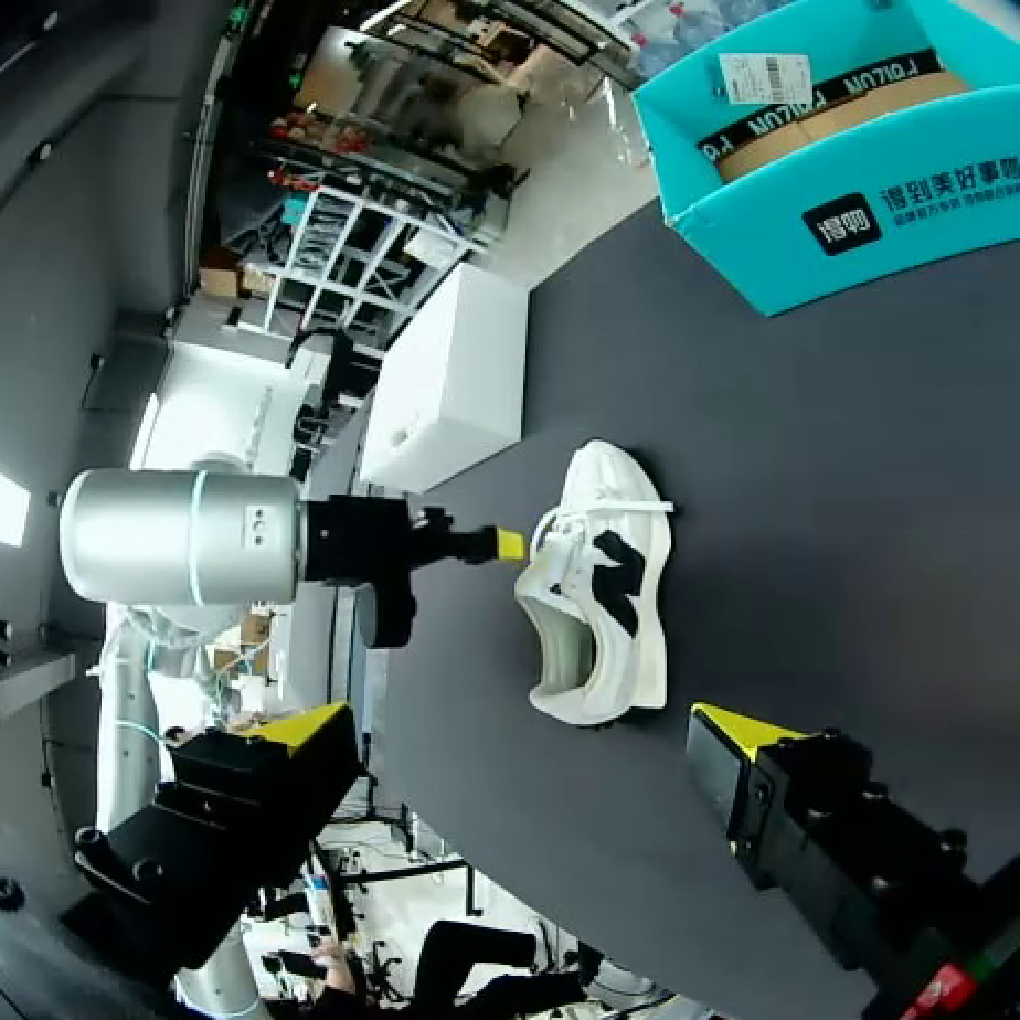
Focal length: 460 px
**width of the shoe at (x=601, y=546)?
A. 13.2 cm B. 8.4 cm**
A

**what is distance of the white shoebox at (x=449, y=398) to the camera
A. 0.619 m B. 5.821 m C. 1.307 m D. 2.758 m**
A

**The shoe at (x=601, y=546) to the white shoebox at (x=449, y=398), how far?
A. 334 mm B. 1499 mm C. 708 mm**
A

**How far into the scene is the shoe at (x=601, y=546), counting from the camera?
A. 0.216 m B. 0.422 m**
B

